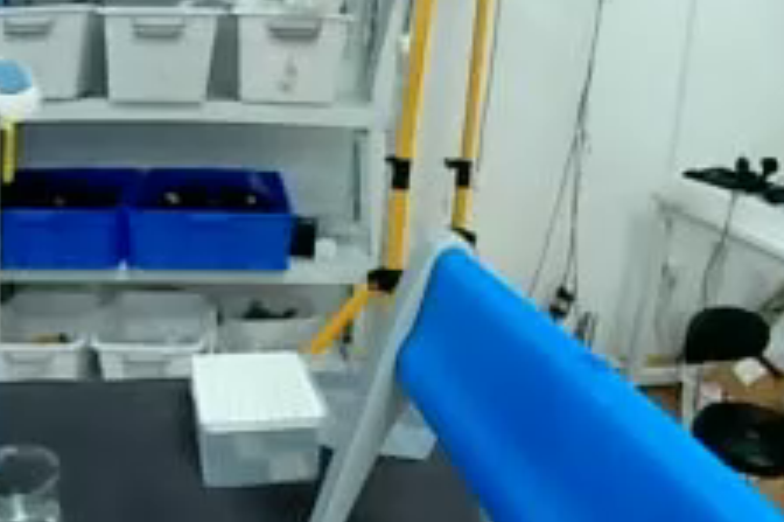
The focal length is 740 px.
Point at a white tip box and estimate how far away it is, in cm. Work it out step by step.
Location: (260, 411)
Endpoints: (196, 423), (328, 414)
Apparent size = sqrt((328 - 196)^2 + (423 - 414)^2) = 132 px
Physical size: about 10.9 cm
Distance from the camera = focal length * physical size / apparent size = 740 * 10.9 / 132 = 61.1 cm
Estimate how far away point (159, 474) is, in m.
0.61
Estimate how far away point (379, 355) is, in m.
0.37
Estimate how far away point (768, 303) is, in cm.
295.8
